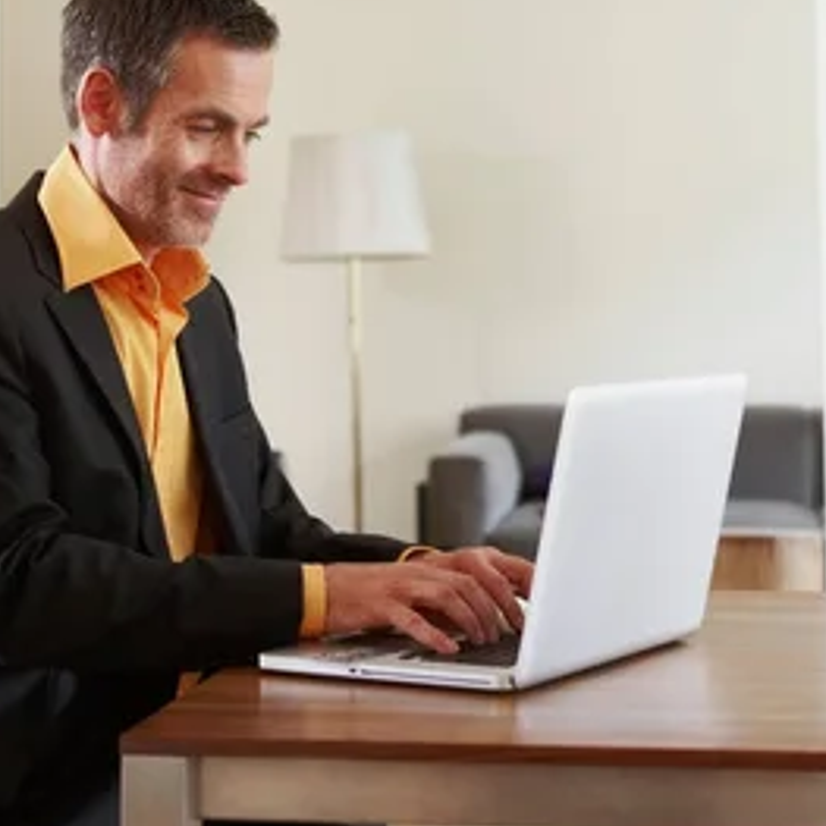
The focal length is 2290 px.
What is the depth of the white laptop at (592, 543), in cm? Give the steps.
Opposite edges: (261, 668), (745, 380)
Actual size ~ 45.4 cm
Apparent size = sqrt((745 - 261)**2 + (668 - 380)**2) = 563 px
Depth = focal length * actual size / apparent size = 2290 * 45.4 / 563 = 184.7 cm
